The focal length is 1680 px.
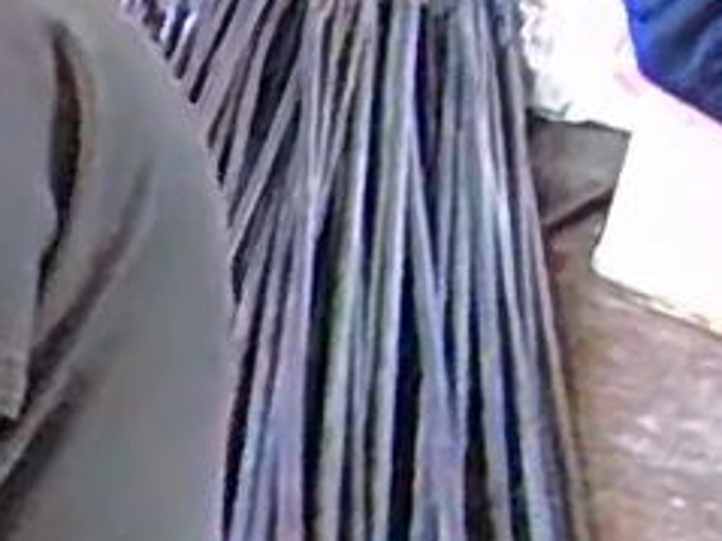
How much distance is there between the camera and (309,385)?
0.840 meters

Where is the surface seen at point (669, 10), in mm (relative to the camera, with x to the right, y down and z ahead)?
(203, -171, 1120)

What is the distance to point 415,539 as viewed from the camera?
0.802m

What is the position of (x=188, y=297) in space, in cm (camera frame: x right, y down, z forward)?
(-3.6, 0.6, 35.2)

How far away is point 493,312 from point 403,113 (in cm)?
30.2

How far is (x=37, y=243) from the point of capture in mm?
312

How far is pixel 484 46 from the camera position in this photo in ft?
4.900

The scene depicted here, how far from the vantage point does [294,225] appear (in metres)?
1.023

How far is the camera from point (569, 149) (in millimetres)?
1447

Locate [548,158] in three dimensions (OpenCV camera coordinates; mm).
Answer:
(158, -94, 1421)

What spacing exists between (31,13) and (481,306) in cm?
75.5

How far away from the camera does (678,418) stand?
1.082 meters

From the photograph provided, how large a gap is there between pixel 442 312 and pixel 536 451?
0.107 m

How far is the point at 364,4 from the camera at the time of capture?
154.8cm

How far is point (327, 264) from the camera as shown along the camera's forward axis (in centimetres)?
105.6

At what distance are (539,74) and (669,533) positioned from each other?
2.076 feet
